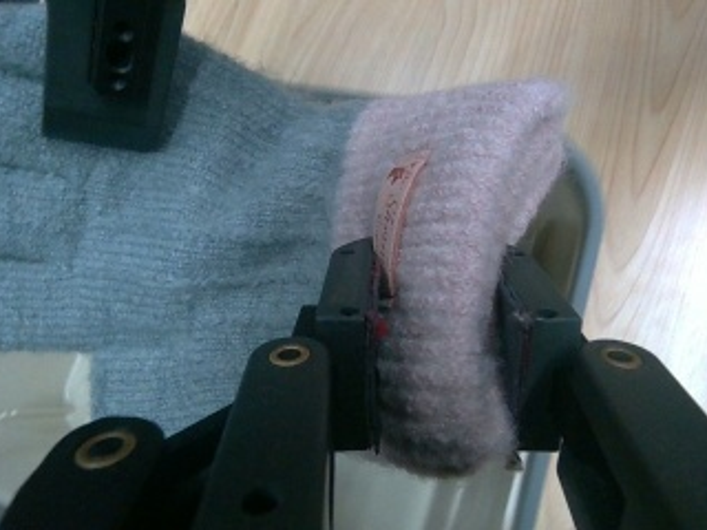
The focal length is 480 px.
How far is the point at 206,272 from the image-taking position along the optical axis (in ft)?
0.374

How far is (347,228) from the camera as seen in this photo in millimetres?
114

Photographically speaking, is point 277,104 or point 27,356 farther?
point 27,356

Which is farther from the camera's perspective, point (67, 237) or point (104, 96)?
point (67, 237)

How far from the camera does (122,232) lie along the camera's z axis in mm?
112

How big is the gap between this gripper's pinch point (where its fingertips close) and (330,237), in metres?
0.027

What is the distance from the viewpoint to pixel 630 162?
236mm

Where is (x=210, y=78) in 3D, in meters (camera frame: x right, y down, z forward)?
(-0.035, -0.046, 0.120)

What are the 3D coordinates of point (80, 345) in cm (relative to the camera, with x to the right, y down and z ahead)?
(-6.5, 1.9, 11.9)

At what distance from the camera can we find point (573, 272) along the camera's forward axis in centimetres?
15.4

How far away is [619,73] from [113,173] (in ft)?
0.829

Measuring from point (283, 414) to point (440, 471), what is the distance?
41mm

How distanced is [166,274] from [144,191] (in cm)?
2.1

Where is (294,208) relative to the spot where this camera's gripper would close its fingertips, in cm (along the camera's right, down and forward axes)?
(-3.1, -2.1, 0.7)

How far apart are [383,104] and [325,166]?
23mm

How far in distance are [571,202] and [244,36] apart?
0.271 meters

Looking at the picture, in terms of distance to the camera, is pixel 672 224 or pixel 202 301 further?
pixel 672 224

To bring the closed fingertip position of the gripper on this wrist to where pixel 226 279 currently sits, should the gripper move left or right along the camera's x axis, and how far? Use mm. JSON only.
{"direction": "left", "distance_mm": 46}

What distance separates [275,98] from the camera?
0.129m

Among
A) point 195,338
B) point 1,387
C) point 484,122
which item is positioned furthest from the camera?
point 1,387

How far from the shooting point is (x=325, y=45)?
31.5cm

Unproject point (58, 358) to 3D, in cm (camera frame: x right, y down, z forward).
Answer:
(-16.8, 5.4, 28.3)

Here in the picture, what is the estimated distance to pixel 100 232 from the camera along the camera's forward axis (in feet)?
0.419

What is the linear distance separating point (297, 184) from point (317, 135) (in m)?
0.016

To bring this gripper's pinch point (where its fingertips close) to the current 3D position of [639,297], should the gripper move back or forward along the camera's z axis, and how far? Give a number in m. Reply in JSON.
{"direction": "forward", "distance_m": 0.105}

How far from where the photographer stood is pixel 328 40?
316 millimetres

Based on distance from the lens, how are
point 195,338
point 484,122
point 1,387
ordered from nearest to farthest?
point 484,122, point 195,338, point 1,387
